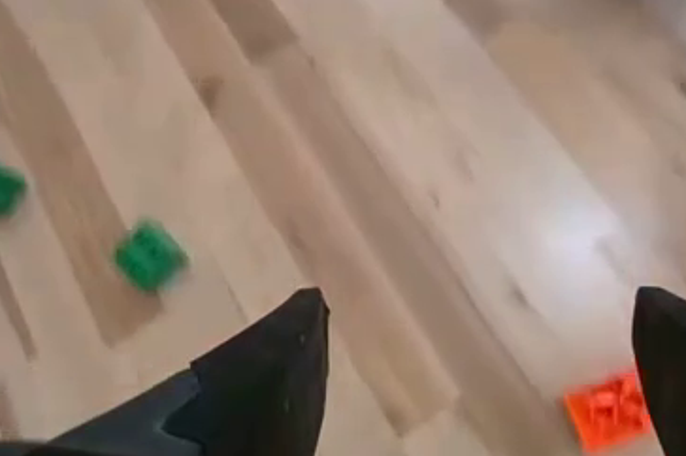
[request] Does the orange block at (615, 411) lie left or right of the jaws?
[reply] Right!
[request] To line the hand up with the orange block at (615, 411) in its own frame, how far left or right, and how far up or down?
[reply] Right 0.088 m; down 0.143 m.
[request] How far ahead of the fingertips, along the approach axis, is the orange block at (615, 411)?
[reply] 0.156 m.
